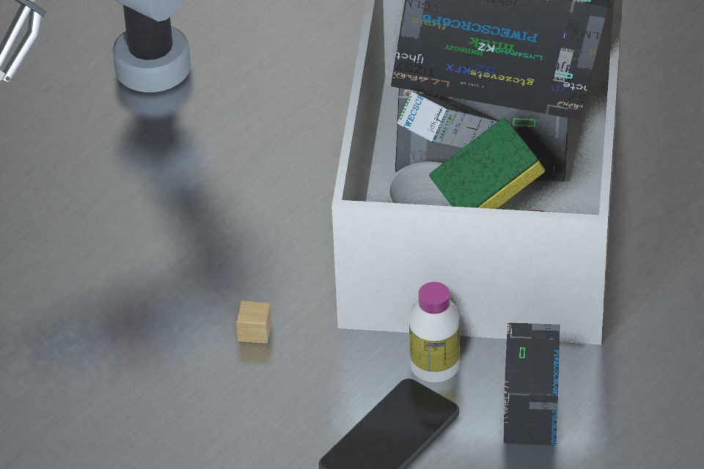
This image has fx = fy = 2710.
Input: What depth would a depth sensor at the camera report for the phone near (394, 430) in metres? Number only.
Output: 2.57
Input: Estimate how far from the lens the spot at pixel (367, 107) is. Use metres. Number only.
Output: 2.76
Input: I need to know if the bottle near (434, 334) is closer than 4 meters to the camera.
Output: Yep.
Input: How far do you reckon the sponge near (488, 169) is from the box near (444, 120) in metres? Number only.
Output: 0.07
